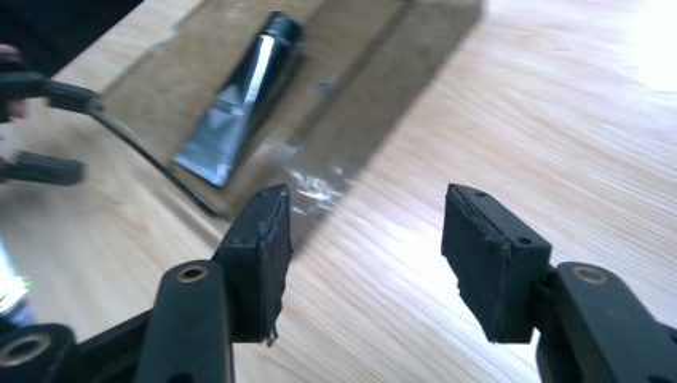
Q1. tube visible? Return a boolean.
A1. true

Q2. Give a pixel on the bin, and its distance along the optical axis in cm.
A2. (376, 88), 27 cm

